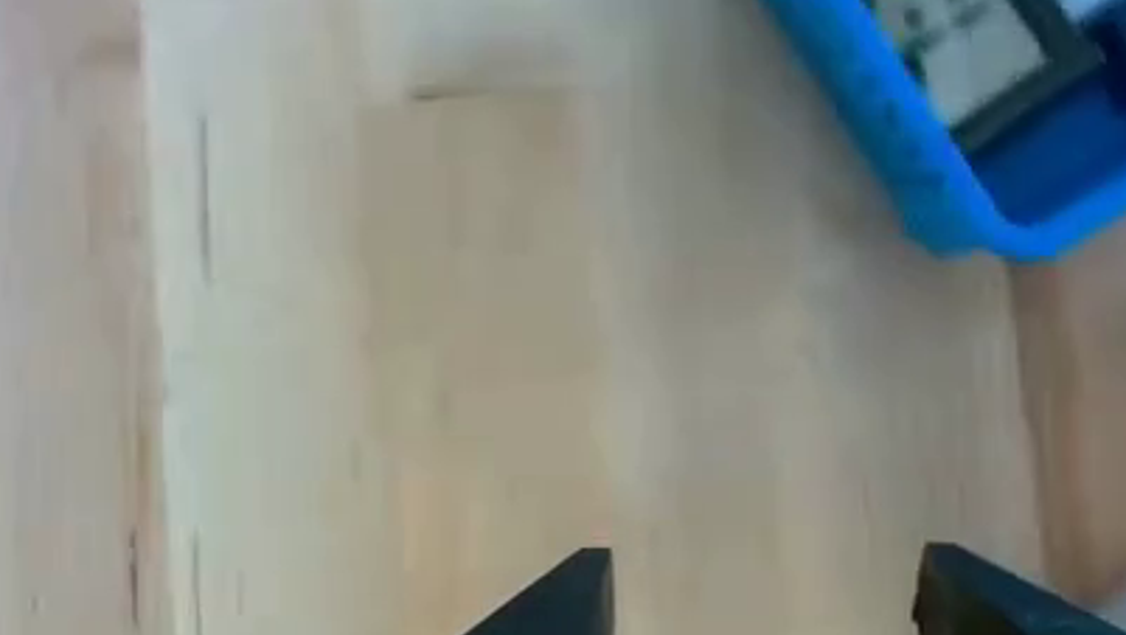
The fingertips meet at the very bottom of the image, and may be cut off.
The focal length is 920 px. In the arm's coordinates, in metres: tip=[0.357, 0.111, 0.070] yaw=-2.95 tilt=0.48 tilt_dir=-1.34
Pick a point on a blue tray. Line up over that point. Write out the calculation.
Blue tray: at (1048, 209)
Spot straight below the gripper: (755, 575)
Gap right in the picture ≈ 0.043 m
Gap up in the picture ≈ 0.058 m
Picture right, in the arm's axes = (cos(yaw), sin(yaw)) = (cos(-2.95), sin(-2.95)) = (-0.982, -0.190)
Picture up, in the arm's axes = (-sin(yaw), cos(yaw)) = (0.190, -0.982)
Move = gap right · picture right + gap up · picture up = 0.043 · (-0.982, -0.190) + 0.058 · (0.190, -0.982) = (-0.031, -0.065) m
Target = tip + move = (0.357, 0.111) + (-0.031, -0.065) = (0.326, 0.046) m
Distance to move = √((-0.031)² + (-0.065)²) = 0.072 m
Already lined up (within 0.02 m)? 0.072 ≥ 0.02, so no
